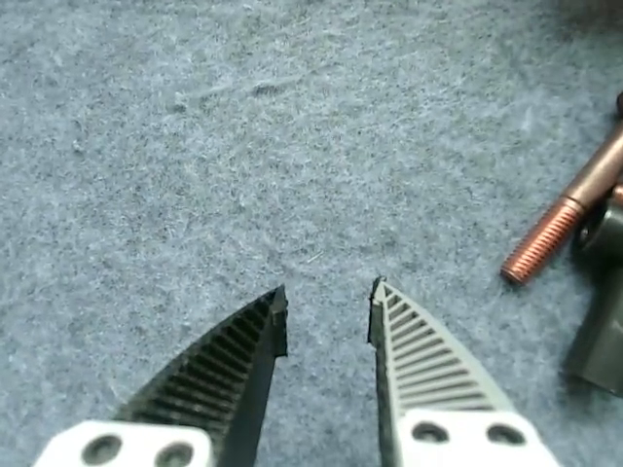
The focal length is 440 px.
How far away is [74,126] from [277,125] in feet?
0.285

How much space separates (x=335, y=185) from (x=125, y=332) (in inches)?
3.71

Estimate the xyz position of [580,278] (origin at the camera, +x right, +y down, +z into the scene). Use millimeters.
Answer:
(84, 14, 137)

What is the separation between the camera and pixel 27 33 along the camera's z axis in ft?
0.640

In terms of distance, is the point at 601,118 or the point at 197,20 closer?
the point at 601,118

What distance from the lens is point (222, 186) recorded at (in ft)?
0.541

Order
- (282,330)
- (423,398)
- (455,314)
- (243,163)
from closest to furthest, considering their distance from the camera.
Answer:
1. (423,398)
2. (282,330)
3. (455,314)
4. (243,163)

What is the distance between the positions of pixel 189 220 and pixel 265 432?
80mm

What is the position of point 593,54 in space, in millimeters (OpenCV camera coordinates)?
(95, -60, 147)

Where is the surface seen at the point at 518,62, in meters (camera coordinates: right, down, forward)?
(0.071, -0.059, 0.151)

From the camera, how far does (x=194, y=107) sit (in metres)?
0.173

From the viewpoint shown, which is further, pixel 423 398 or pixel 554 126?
pixel 554 126

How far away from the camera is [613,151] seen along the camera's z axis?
0.132m

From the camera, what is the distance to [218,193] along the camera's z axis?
0.165 m

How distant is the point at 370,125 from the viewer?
157 mm

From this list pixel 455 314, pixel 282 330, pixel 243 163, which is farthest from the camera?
pixel 243 163

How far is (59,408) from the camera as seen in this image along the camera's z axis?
0.534 ft

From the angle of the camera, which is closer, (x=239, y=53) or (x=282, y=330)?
(x=282, y=330)

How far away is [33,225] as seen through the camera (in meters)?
0.178

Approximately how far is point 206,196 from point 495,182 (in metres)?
0.103

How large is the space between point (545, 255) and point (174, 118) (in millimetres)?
141

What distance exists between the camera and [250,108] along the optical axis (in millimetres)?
168

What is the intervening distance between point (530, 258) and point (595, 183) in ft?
0.096
